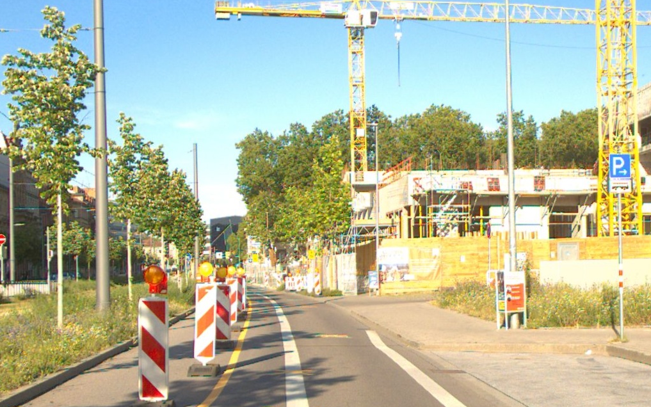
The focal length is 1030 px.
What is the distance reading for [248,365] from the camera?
16.2 m

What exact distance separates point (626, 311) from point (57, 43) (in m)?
13.1

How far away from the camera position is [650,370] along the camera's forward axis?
46.4 feet

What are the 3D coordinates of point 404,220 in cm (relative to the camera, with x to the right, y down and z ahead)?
(557, 115, 7297)

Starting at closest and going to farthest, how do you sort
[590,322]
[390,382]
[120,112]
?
[390,382], [590,322], [120,112]

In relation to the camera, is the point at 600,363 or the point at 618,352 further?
the point at 618,352

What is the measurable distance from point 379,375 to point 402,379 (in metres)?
0.52

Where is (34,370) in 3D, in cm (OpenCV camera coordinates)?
(-379, 208, 1374)

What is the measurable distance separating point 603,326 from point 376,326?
25.6 feet

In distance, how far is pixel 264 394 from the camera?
41.1 feet

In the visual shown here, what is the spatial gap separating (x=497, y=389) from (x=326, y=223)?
47586 millimetres

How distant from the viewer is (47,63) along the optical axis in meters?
21.5

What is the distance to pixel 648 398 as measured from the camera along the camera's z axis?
1145 cm

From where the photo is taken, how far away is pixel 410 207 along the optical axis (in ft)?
233

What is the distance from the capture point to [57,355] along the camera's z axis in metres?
15.5

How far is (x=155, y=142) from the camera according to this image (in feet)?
111

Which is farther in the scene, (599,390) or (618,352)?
(618,352)

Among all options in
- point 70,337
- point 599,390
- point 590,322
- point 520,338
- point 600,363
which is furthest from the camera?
point 590,322

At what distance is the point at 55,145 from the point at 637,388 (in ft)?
42.9

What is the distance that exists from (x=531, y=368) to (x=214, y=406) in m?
5.81

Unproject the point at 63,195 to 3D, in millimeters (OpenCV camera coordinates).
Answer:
(-5307, -135, 21556)

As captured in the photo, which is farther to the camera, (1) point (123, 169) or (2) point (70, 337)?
(1) point (123, 169)

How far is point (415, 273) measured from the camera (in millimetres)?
53934
